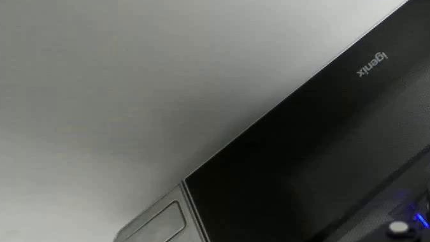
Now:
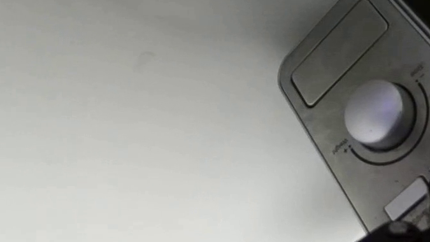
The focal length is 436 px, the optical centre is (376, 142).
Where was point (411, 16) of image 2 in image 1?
[199, 222]
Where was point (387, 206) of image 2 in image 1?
out of view
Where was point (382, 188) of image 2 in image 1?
out of view
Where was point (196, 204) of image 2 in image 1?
out of view
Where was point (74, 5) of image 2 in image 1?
out of view
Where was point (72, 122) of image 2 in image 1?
out of view
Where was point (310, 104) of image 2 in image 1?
out of view
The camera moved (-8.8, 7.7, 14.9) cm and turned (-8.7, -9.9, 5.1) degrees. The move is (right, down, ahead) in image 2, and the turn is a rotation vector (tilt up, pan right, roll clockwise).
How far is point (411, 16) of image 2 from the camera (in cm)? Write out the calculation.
In image 1: (199, 222)
Lens distortion: small
Corrected for the turn = (199, 222) rotated by (8.7, 9.9, -5.1) degrees = (288, 164)
Parallax in y = 164 - 16 = 148 px
Pixels from centre = 164 - 142 = 22 px
Depth = (focal length * move down - pixels from centre * move ahead) / parallax = (436 * 7.7 - 22 * 14.9) / 148 = (3357.2 - 327.8) / 148 = 3029.4 / 148 = 20.5 cm
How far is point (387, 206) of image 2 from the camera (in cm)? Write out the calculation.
In image 1: out of view, so can't triangulate
Estimated depth ~ 19.0 cm
